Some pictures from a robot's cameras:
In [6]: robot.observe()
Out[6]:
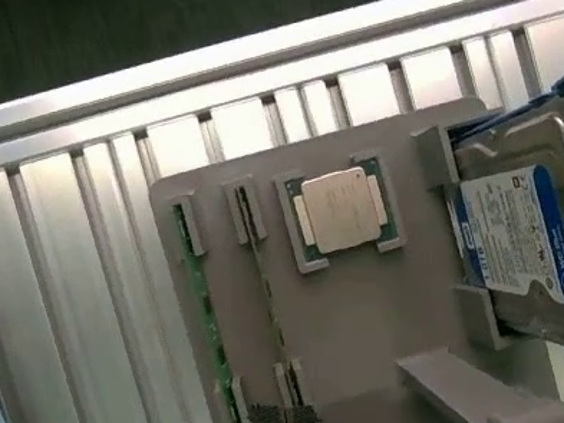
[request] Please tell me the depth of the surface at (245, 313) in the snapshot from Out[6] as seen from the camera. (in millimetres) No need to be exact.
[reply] 331 mm or so.
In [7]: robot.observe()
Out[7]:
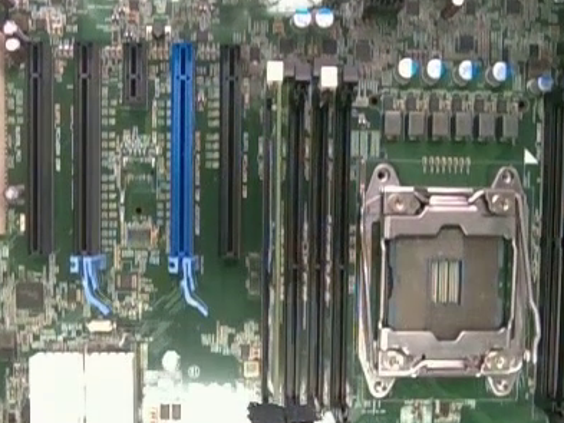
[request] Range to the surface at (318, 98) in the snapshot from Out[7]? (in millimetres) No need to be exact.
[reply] 246 mm, roughly.
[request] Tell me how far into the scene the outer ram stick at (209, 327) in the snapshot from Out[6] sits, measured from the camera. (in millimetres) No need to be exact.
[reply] It's about 314 mm away.
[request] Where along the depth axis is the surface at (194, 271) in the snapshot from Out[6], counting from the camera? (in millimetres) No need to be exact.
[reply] Close to 310 mm.
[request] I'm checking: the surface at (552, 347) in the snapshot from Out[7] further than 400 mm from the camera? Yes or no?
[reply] No
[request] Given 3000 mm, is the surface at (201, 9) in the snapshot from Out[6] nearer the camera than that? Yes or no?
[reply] Yes
